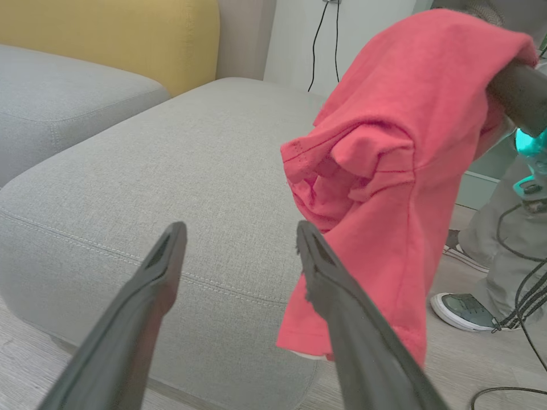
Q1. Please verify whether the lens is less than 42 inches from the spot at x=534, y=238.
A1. yes

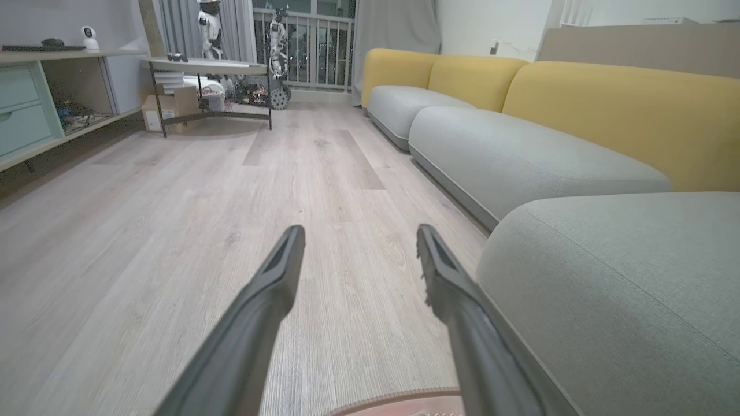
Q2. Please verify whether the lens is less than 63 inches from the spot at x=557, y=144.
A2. yes

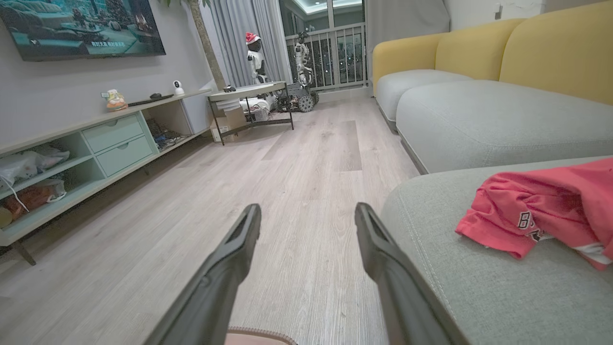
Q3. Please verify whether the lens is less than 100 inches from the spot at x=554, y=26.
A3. yes

